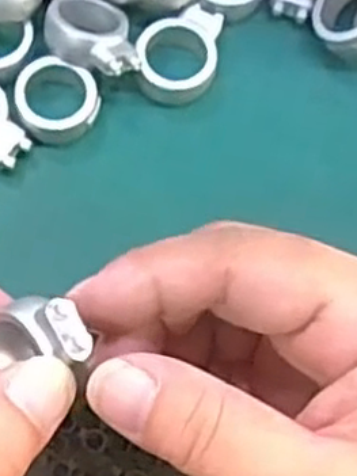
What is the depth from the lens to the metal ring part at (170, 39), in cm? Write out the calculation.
Edge pixels: (176, 16), (176, 105)
Actual span across the line of sight ≈ 2.8 cm
Apparent span = 105 - 16 = 89 px
Focal length ≈ 910 px
Distance from the camera = focal length * actual span / apparent span = 910 * 2.8 / 89 = 28.6 cm
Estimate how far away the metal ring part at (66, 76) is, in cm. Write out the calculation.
Edge pixels: (53, 56), (53, 144)
Actual span across the line of sight ≈ 2.8 cm
Apparent span = 144 - 56 = 88 px
Distance from the camera = focal length * actual span / apparent span = 910 * 2.8 / 88 = 29.0 cm
